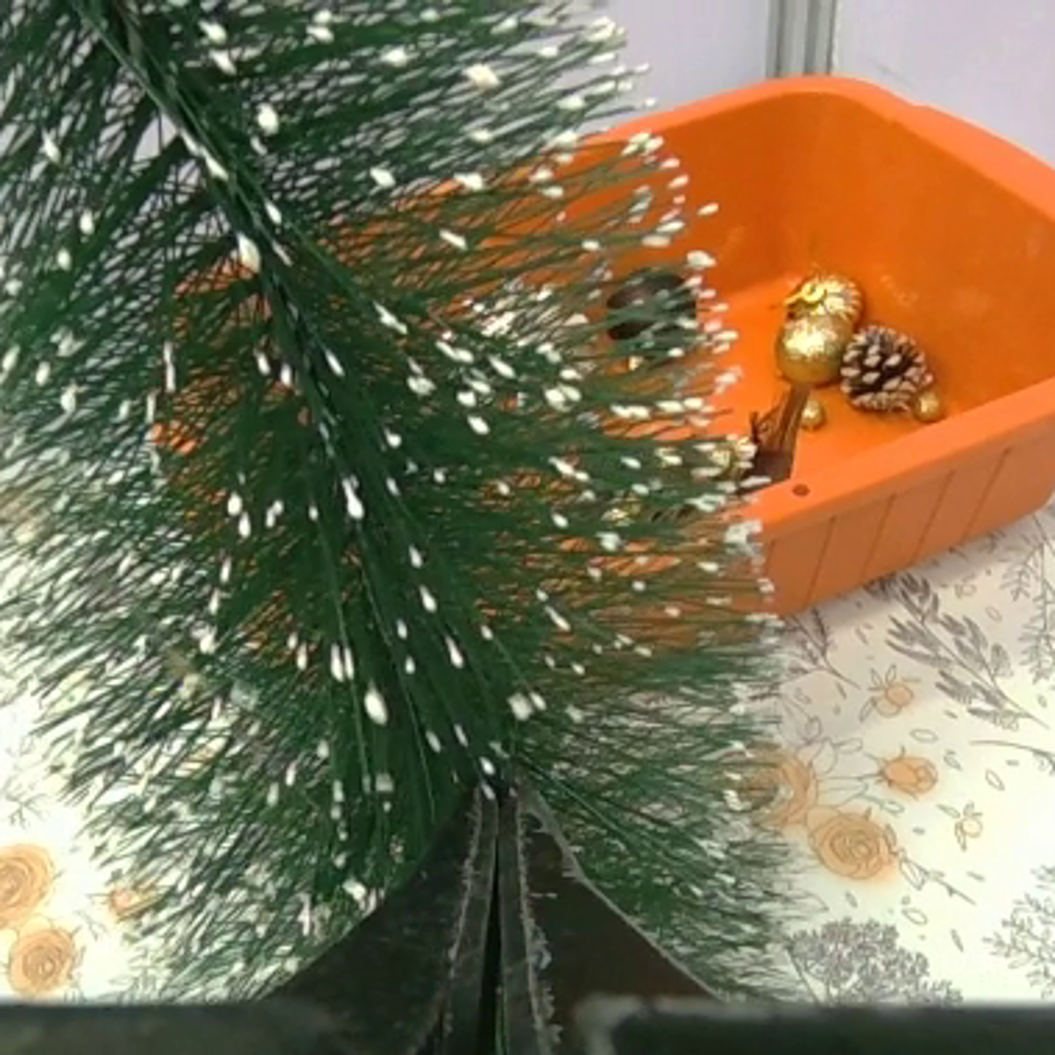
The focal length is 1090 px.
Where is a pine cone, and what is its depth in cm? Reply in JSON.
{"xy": [889, 374], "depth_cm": 51.5}
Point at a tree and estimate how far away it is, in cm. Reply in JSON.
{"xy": [357, 541], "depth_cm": 14.1}
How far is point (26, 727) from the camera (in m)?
0.490
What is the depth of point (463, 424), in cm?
14.4
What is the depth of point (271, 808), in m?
0.159
